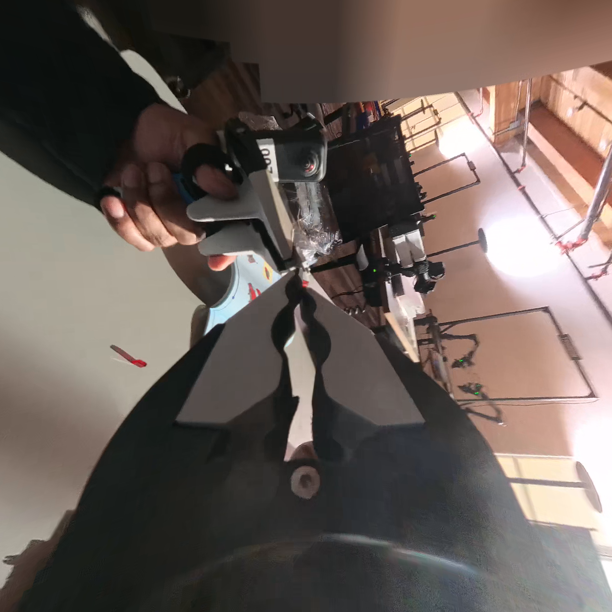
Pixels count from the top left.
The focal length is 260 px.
Which one is more distant from the lens: the surface at (608, 515) or the surface at (156, 576)?
the surface at (608, 515)
Nearer to camera: the surface at (66, 227), or the surface at (519, 254)?
the surface at (66, 227)
At what distance from the camera does the surface at (528, 382) appear?
roughly 3.09 metres
Is the surface at (592, 535) nearer to the point the photo was taken from than the surface at (549, 90)?
yep
Distance, the surface at (592, 535) to the surface at (66, 227)?
roughly 4.26 metres
